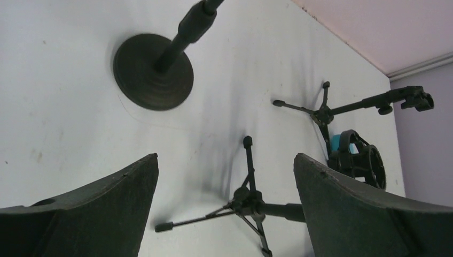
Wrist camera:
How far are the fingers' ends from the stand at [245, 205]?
17 cm
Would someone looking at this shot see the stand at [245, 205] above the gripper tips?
no
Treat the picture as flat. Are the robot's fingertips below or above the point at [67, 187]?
above
